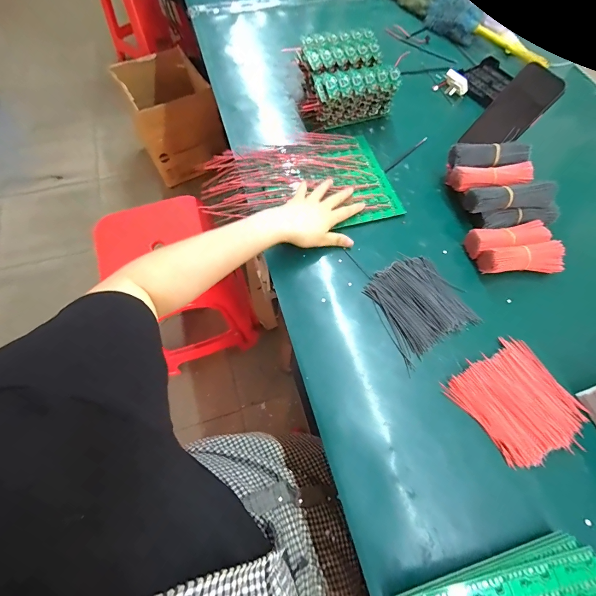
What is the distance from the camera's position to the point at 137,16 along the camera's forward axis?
4.884 ft

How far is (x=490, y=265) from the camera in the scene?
44.0 centimetres

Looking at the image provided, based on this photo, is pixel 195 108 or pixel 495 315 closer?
pixel 495 315

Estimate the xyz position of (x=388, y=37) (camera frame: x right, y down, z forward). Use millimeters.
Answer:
(212, -610, 723)

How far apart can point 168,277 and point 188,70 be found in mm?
1352

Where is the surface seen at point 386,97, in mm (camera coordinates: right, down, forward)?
(164, -370, 570)

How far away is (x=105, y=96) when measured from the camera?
4.514 feet

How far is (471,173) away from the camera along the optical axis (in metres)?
0.475

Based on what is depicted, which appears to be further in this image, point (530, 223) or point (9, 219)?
point (9, 219)

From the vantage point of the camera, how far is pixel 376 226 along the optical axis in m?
0.492

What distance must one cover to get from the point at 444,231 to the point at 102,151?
151.6cm

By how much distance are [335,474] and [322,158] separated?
48.5 cm

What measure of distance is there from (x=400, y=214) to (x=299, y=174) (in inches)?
7.18

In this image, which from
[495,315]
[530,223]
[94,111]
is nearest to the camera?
[495,315]

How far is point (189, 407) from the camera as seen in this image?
1.007 metres

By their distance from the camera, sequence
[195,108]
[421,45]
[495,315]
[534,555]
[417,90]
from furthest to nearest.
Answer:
[195,108]
[421,45]
[417,90]
[495,315]
[534,555]

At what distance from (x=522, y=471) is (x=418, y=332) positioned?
0.190 metres

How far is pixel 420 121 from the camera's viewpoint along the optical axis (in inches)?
23.77

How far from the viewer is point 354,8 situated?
78.7 cm

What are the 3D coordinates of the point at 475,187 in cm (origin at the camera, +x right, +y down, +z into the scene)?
(27.4, -17.0, 47.7)

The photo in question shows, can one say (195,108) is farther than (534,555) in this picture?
Yes

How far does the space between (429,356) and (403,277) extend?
115 mm

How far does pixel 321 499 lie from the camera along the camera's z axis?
1.389 feet
